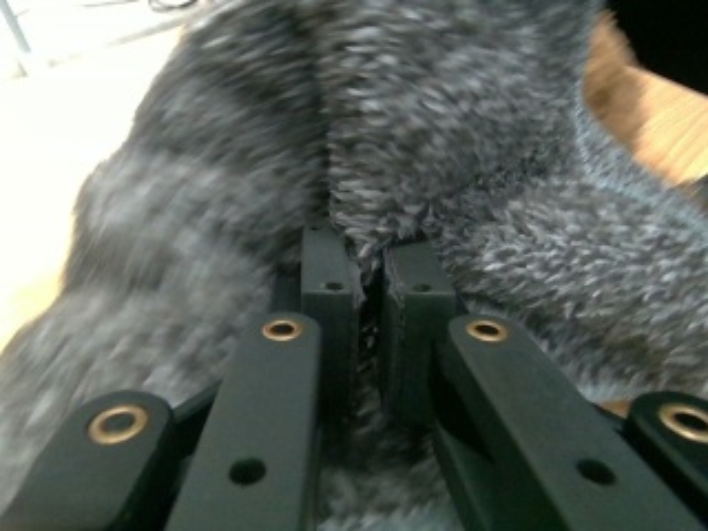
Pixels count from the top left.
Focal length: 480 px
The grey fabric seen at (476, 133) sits 0.111 meters from the camera.
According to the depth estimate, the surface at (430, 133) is 0.105 meters from the camera.
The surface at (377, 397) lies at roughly 0.101 meters from the camera.
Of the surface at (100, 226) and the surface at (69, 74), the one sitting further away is the surface at (69, 74).
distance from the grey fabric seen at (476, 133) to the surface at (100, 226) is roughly 0.090 meters
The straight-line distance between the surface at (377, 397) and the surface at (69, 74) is 0.410 meters.
